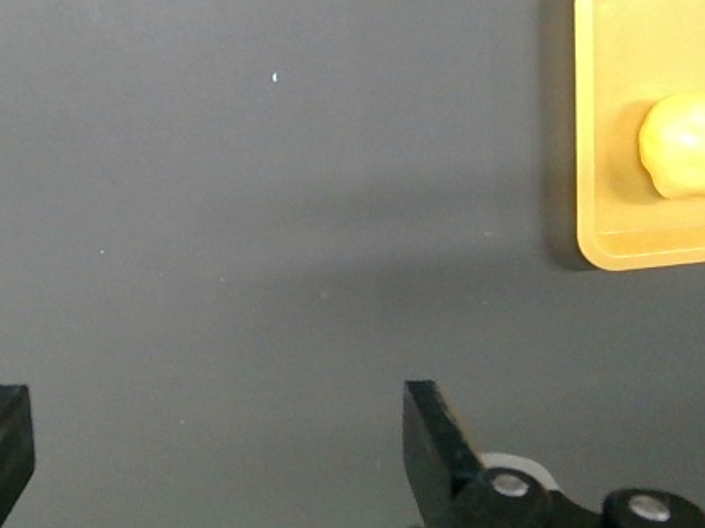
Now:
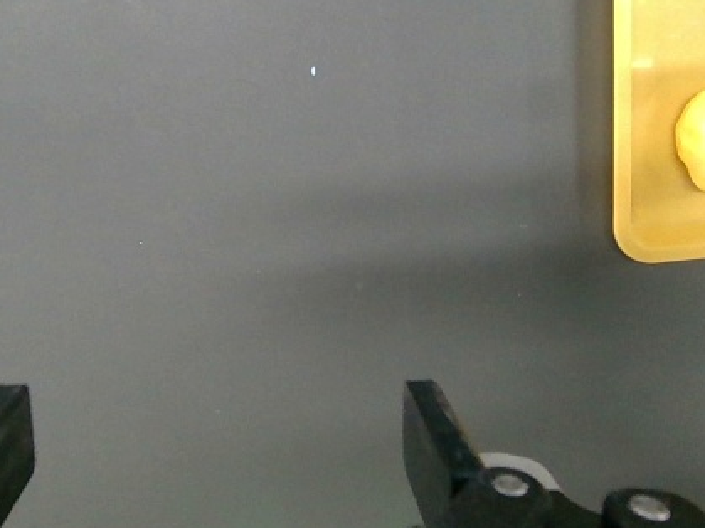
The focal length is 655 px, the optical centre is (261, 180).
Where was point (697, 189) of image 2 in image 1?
[660, 196]
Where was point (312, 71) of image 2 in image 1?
[273, 77]
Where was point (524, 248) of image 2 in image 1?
[489, 255]
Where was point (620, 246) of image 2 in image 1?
[584, 254]
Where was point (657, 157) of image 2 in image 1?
[620, 164]
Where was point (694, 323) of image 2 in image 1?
[659, 330]
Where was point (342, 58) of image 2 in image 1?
[303, 64]
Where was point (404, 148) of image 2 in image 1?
[367, 155]
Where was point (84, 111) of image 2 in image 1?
[44, 118]
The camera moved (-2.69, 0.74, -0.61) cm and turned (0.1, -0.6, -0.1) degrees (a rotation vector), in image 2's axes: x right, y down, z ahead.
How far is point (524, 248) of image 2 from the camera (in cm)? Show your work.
Same point in image 1: (489, 255)
Lens distortion: small
Without the rotation = (489, 255) rotated by (-0.1, 0.6, 0.1) degrees = (497, 257)
Shift in x = 497 - 524 = -27 px
Pixels from centre = 497 - 261 = 236 px
Depth = (focal length * move right - pixels from centre * move ahead) / shift = (655 * (-2.69) - 236 * (-0.61)) / (-27) = (-1761.95 - (-143.96)) / (-27) = -1617.99 / (-27) = 59.9 cm
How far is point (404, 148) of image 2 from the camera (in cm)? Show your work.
Same point in image 1: (367, 155)
Lens distortion: small
Without the rotation = (367, 155) rotated by (-0.1, 0.6, 0.1) degrees = (374, 156)
Shift in x = 374 - 404 = -30 px
Pixels from centre = 374 - 261 = 113 px
Depth = (focal length * move right - pixels from centre * move ahead) / shift = (655 * (-2.69) - 113 * (-0.61)) / (-30) = (-1761.95 - (-68.93)) / (-30) = -1693.02 / (-30) = 56.4 cm
